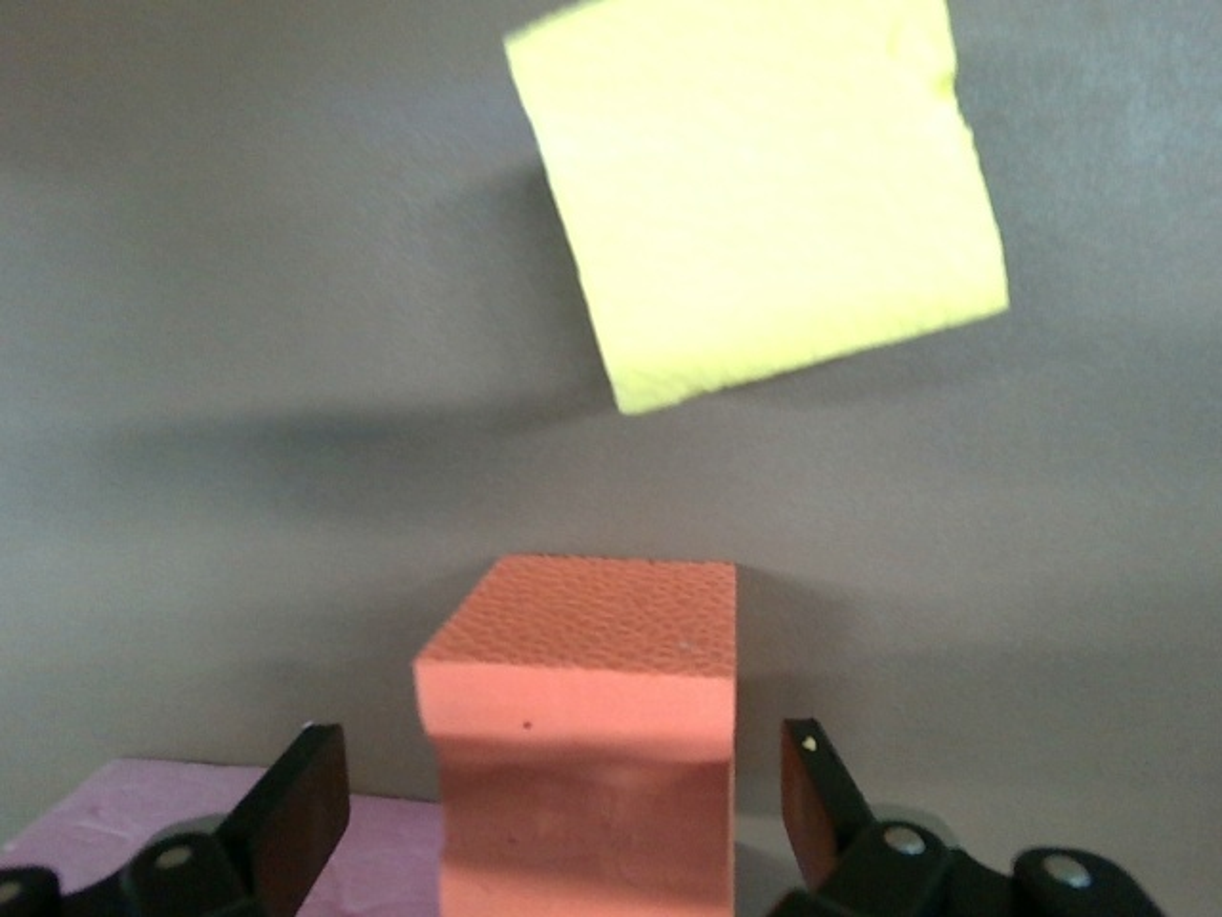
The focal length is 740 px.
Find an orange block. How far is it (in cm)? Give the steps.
Position in the image: (575, 688)
Opposite edges: (430, 736), (732, 736)
Span in the image = 732 - 430 = 302 px
Real span: about 5.5 cm
Depth = focal length * real span / span in the image = 740 * 5.5 / 302 = 13.5 cm
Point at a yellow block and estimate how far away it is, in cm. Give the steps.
Position in the image: (770, 190)
Opposite edges: (563, 221), (959, 111)
Span in the image = sqrt((959 - 563)^2 + (221 - 111)^2) = 411 px
Real span: about 5.7 cm
Depth = focal length * real span / span in the image = 740 * 5.7 / 411 = 10.3 cm
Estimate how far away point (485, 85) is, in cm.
16.8
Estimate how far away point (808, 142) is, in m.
0.103
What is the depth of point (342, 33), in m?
0.171
